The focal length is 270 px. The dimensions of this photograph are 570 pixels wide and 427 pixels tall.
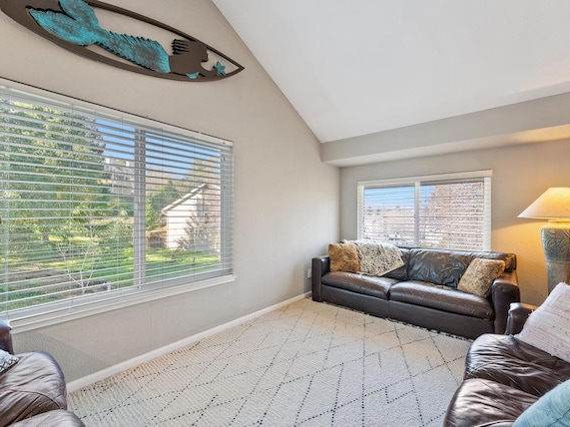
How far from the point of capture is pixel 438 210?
3.89 metres

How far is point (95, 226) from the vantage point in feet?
6.89

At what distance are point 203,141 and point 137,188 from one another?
0.81 m

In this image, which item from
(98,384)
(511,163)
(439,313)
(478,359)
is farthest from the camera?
(511,163)

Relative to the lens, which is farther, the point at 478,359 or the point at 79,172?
the point at 79,172

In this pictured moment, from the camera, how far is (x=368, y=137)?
392 centimetres

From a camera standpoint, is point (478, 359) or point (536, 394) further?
point (478, 359)

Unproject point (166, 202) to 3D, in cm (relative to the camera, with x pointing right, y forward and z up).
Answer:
(-109, 252, 11)

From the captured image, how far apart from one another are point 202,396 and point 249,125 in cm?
266

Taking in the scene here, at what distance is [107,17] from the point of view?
2.12m

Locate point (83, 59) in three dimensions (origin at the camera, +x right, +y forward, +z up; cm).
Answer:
(-148, 203, 114)

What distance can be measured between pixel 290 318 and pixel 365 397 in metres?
1.47

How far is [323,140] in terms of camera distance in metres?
4.32

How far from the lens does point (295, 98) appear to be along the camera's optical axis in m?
3.72

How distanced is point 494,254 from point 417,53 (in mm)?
2427

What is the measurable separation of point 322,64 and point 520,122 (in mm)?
2176

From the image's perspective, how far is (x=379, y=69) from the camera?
2.95m

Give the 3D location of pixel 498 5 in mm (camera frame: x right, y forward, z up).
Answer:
(1694, 2141, 1648)

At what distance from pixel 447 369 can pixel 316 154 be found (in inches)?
125

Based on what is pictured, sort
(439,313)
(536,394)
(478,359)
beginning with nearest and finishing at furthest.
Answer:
(536,394) < (478,359) < (439,313)

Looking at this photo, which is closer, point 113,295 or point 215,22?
point 113,295

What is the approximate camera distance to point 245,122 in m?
3.18

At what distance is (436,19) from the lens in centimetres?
236
